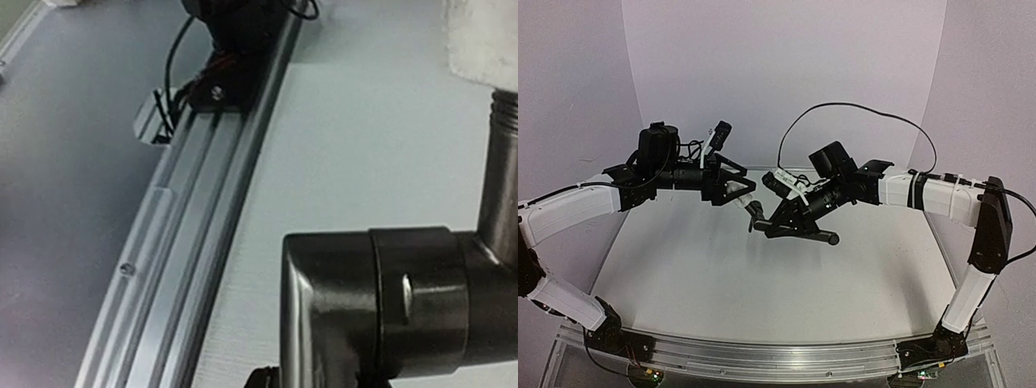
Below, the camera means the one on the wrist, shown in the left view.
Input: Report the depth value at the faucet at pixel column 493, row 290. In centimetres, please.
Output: 7.1 centimetres
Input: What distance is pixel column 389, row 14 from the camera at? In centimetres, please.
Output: 50.6 centimetres
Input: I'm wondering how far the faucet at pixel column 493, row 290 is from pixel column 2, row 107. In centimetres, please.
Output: 74.5 centimetres
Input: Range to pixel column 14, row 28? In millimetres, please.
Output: 821 millimetres
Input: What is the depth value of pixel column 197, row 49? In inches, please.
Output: 22.4 inches
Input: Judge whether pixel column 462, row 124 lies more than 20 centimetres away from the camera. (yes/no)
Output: Yes
